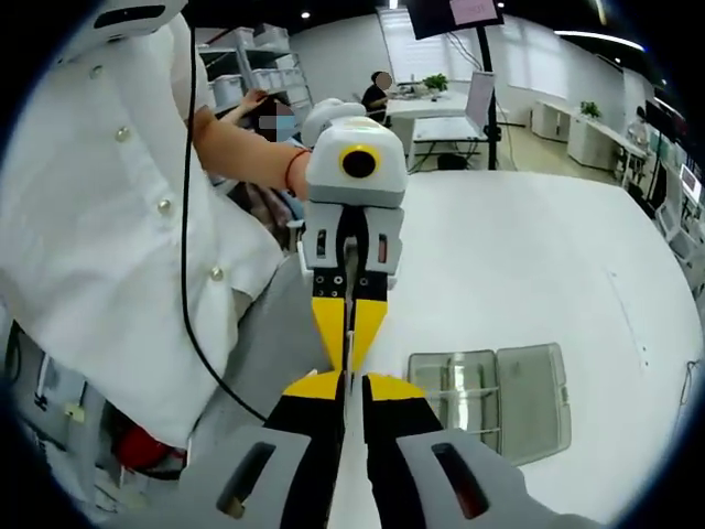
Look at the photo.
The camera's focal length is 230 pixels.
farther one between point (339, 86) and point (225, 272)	point (339, 86)
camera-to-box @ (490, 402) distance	23 cm
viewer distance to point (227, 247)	22 cm
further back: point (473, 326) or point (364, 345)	point (473, 326)
